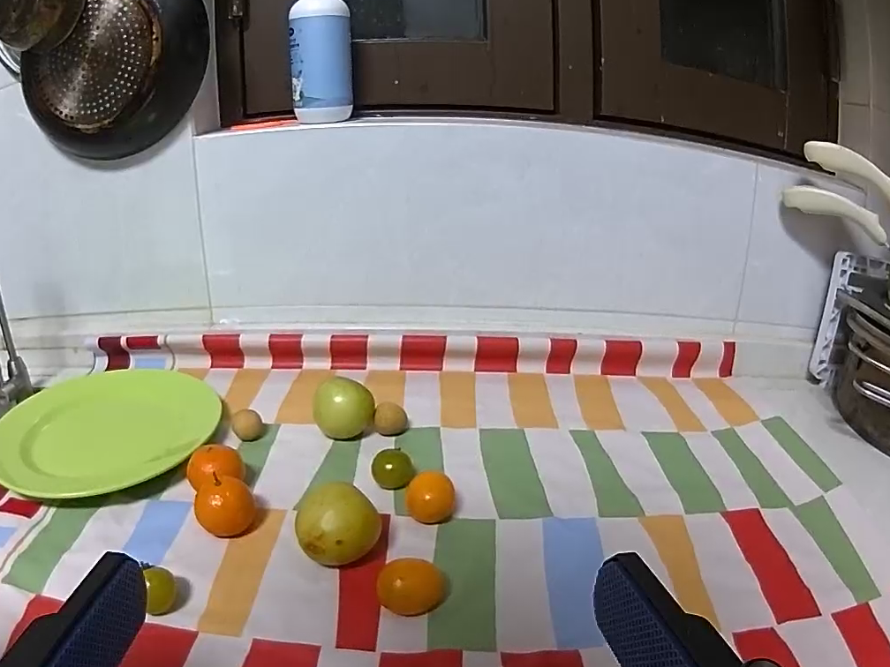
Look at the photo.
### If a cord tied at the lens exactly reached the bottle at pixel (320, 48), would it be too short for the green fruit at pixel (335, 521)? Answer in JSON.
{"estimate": "no"}

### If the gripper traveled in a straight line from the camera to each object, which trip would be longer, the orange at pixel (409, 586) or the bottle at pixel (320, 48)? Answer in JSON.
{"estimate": "the bottle"}

